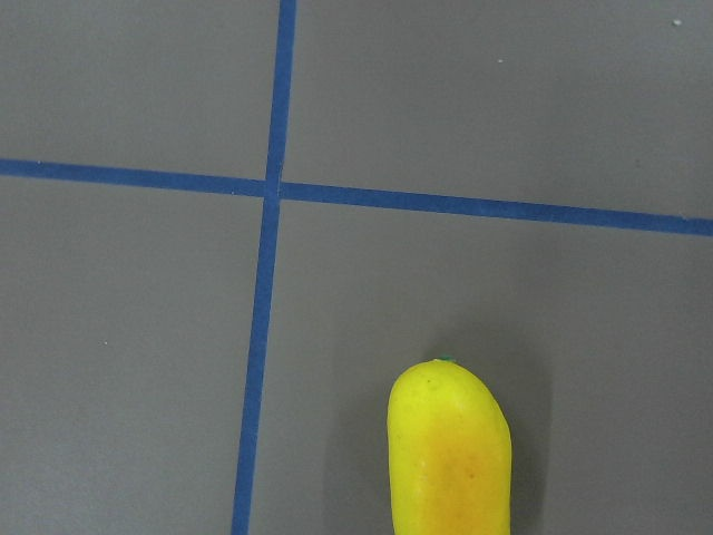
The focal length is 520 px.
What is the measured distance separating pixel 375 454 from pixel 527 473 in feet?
0.283

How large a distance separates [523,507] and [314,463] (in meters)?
0.121

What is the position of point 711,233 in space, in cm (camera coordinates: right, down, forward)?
(19.9, -2.0, 28.9)

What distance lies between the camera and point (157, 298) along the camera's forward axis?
0.298 m

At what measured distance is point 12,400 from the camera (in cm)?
30.0

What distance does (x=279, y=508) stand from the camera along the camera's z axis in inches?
11.68

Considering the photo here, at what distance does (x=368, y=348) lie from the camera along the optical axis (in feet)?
0.967

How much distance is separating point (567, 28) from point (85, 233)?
29.9 cm

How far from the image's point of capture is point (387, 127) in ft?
0.964

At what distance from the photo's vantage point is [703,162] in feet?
0.948

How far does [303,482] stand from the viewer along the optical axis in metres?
0.296

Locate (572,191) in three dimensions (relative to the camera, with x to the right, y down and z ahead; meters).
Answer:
(0.121, -0.044, 0.291)

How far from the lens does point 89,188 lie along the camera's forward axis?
29.8cm

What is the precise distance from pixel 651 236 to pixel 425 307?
0.133 metres

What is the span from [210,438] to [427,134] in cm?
21.4

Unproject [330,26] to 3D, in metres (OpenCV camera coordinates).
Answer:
(-0.015, -0.139, 0.294)

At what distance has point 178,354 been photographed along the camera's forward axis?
0.976 feet

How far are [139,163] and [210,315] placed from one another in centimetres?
9.7
